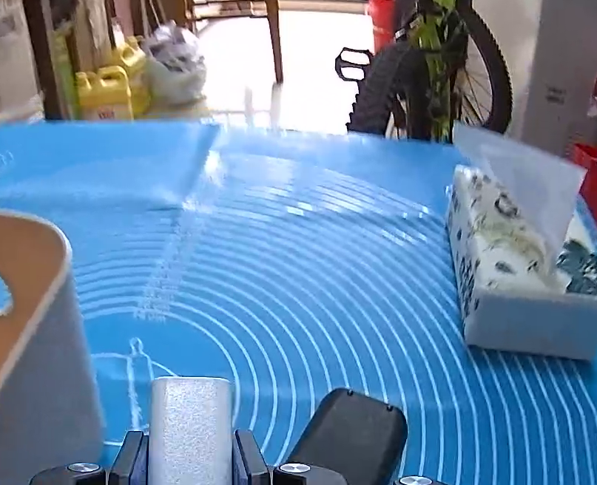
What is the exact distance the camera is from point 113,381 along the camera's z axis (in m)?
0.291

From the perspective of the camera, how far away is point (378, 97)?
0.623 m

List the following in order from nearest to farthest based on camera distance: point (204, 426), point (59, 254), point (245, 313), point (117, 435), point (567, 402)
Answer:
point (204, 426) → point (59, 254) → point (117, 435) → point (567, 402) → point (245, 313)

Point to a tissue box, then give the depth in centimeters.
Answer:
[527,282], 29.5 centimeters

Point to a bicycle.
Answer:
(422, 52)

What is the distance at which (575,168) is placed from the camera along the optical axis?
0.884 feet

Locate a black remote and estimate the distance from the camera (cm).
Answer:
(349, 441), 25.1 cm

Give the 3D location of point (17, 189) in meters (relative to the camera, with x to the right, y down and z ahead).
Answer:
(-0.255, -0.055, 0.463)

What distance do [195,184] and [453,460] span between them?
1.011 feet

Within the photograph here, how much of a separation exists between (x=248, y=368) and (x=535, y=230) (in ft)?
0.617

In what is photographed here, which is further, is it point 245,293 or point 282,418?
point 245,293

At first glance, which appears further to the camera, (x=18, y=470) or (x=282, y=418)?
(x=282, y=418)

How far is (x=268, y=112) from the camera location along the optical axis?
1761mm

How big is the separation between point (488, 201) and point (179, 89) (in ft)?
4.925

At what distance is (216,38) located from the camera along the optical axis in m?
2.339

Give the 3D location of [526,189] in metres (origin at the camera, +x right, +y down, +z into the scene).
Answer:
(0.132, -0.033, 0.300)

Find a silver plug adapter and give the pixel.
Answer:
(190, 459)

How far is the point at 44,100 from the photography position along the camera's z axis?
4.023 ft

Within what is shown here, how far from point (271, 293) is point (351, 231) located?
3.69 inches

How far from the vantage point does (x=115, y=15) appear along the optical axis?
161.8 centimetres

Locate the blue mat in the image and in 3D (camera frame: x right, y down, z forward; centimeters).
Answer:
(305,274), at (0.4, 2.1, 37.4)

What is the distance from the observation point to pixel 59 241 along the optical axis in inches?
7.78
